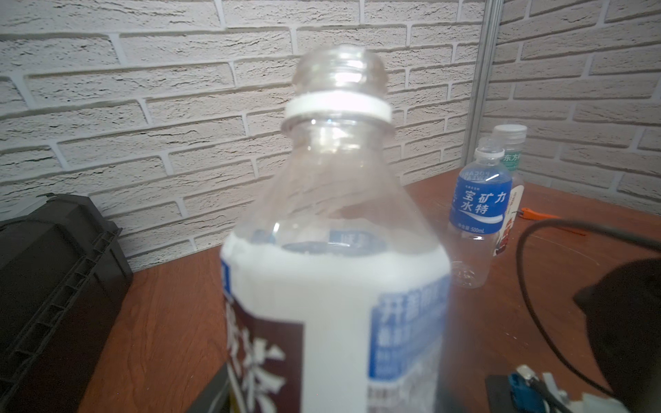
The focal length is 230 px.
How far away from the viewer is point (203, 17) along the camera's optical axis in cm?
43.2

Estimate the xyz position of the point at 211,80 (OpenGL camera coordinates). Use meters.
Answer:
(-0.231, 0.254, -0.471)

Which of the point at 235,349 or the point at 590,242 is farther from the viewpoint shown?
the point at 590,242

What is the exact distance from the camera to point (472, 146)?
2.639 ft

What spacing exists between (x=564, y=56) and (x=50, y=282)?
105.9 centimetres

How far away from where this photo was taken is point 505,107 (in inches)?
27.64

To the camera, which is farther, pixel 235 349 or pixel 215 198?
pixel 215 198

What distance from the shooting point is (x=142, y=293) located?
1.434ft

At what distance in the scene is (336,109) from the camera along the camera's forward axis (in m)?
0.06

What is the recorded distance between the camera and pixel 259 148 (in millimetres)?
554

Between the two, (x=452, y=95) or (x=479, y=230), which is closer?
(x=479, y=230)

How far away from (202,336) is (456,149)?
34.70 inches

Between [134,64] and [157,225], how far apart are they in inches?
11.73

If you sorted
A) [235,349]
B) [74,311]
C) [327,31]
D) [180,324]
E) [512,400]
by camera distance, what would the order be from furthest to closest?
[327,31]
[180,324]
[74,311]
[512,400]
[235,349]

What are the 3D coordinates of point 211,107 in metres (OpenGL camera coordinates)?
(-0.240, 0.209, -0.487)

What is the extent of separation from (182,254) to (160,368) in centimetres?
30.3

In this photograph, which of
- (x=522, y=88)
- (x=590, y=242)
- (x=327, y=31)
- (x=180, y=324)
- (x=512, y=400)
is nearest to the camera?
(x=512, y=400)

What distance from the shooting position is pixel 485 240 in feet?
1.13

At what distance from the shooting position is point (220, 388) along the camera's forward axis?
6.3 cm

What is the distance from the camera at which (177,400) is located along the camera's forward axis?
0.27 m

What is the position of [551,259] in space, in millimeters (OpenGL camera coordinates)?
(384, -73, -392)

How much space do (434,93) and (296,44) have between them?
43.8 centimetres

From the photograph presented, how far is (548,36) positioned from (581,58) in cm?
9.4
